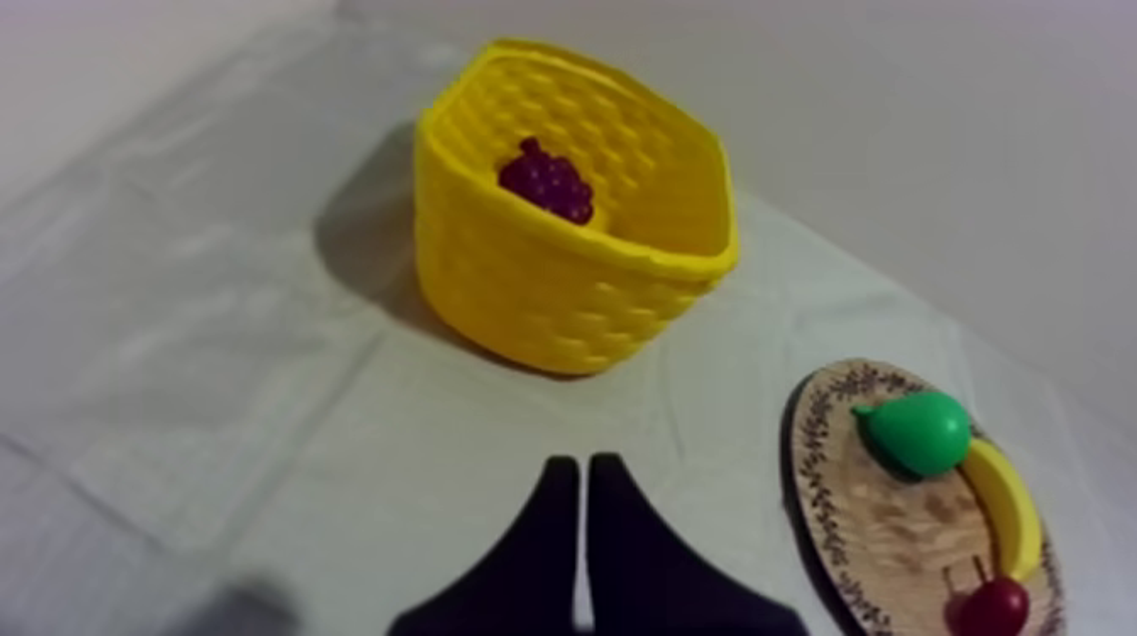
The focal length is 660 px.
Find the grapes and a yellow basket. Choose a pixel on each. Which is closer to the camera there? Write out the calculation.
Grapes: pixel (543, 176), depth: about 44.4 cm
Yellow basket: pixel (559, 305), depth: about 34.0 cm
Depths: 34.0 < 44.4
Answer: yellow basket
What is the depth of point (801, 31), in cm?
56.5
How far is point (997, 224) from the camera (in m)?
0.613
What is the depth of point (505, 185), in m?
0.450
